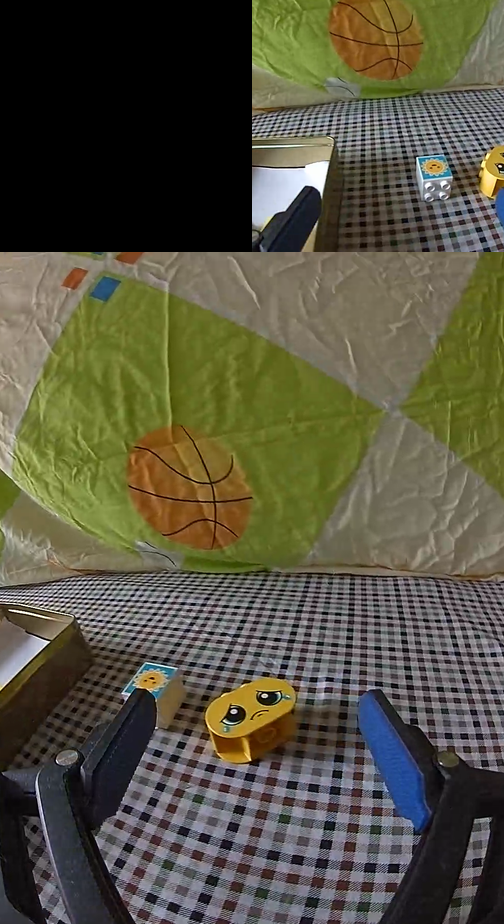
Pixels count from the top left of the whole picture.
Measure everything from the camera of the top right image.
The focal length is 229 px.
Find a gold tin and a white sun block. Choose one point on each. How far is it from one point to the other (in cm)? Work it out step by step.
Gold tin: pixel (326, 206), depth ≈ 17.6 cm
White sun block: pixel (433, 178), depth ≈ 21.9 cm
Offset across the image ≈ 9.5 cm
Depth offset = 21.9 − 17.6 = 4.3 cm
Straight-line distance = √(offset across the image² + depth offset²) = √(9.5² + 4.3²) = 10.4 cm
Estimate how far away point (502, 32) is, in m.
0.398
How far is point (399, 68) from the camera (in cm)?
38.5
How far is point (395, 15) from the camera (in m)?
0.336
